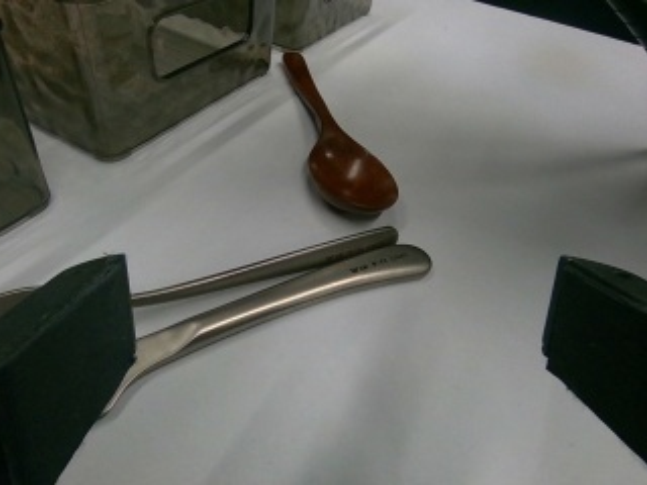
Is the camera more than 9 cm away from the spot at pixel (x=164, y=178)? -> yes
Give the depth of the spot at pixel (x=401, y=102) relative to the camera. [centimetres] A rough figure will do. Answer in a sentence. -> Measured from the camera, the spot at pixel (x=401, y=102) is 31 cm away.
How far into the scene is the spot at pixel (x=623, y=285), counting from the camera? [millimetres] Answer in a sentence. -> The camera sees the spot at pixel (x=623, y=285) at a depth of 73 mm.
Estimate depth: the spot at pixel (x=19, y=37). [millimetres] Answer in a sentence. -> The spot at pixel (x=19, y=37) lies at roughly 186 mm from the camera.
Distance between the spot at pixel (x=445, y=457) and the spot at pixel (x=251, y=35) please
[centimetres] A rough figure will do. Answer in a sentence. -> The spot at pixel (x=445, y=457) and the spot at pixel (x=251, y=35) sit about 25 cm from each other.
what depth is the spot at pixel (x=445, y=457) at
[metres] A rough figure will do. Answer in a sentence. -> In camera coordinates, the spot at pixel (x=445, y=457) has a depth of 0.14 m.
